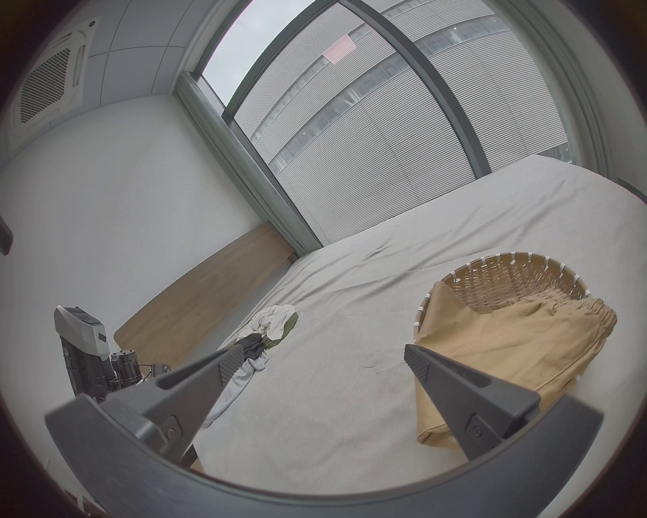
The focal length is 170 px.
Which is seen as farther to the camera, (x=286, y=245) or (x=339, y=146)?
(x=286, y=245)

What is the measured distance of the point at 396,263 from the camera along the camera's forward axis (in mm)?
584

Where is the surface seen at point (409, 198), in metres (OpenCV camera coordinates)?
(0.584, -0.408, 1.060)

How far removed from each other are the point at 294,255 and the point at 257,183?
28.88 inches

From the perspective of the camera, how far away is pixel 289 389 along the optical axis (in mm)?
388

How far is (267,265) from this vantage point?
1.41 metres

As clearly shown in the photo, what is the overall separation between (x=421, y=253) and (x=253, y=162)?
1.44 meters

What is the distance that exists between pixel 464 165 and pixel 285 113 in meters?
1.33

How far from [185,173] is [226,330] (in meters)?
1.31

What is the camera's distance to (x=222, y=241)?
4.191 ft

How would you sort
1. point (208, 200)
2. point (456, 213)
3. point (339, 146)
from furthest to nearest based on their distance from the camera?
1. point (208, 200)
2. point (339, 146)
3. point (456, 213)

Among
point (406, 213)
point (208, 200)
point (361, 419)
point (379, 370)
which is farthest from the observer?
point (208, 200)

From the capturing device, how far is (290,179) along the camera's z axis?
1410 millimetres

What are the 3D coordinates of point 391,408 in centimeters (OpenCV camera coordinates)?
(11.2, 24.3, 21.9)

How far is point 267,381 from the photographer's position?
1.502 ft

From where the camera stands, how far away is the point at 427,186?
97.1 centimetres

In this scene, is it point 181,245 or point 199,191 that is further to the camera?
point 199,191

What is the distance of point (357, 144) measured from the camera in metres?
1.04

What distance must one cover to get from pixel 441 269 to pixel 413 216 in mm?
538

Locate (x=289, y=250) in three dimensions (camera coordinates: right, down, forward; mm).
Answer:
(-308, -91, 1629)

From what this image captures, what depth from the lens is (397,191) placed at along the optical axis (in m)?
1.08

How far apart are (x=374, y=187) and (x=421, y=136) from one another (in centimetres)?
46.1
